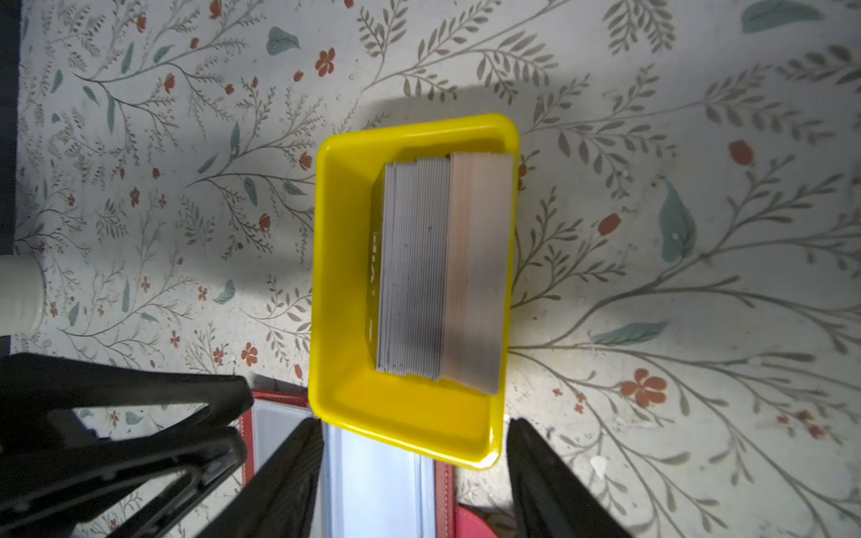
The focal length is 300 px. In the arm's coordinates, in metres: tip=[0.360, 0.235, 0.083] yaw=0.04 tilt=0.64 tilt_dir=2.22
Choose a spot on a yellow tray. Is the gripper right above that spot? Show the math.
Yellow tray: at (437, 419)
Going straight down, the gripper lands at: (472, 372)
Gap right in the picture ≈ -0.012 m
Gap up in the picture ≈ -0.017 m
Picture right, in the arm's axes = (cos(yaw), sin(yaw)) = (cos(0.04), sin(0.04)) = (0.999, 0.040)
Picture up, in the arm's axes = (-sin(yaw), cos(yaw)) = (-0.040, 0.999)
Move = gap right × picture right + gap up × picture up = -0.012 × (0.999, 0.040) + (-0.017) × (-0.040, 0.999) = (-0.011, -0.017) m
Goal = tip + move = (0.360, 0.235) + (-0.011, -0.017) = (0.349, 0.218) m
Length of the move = √((-0.011)² + (-0.017)²) = 0.02025 m
Lined up (within 0.02 m)? 0.02025 ≥ 0.02, so no
